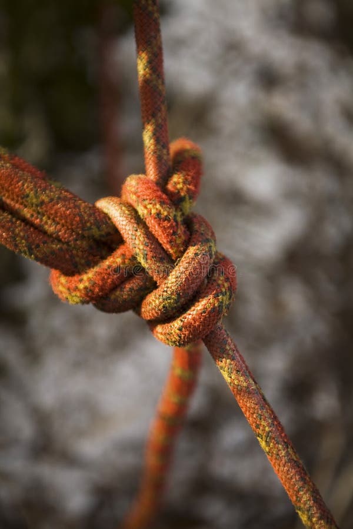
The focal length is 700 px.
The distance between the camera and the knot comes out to 0.258 metres.
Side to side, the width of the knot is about 0.067 metres.
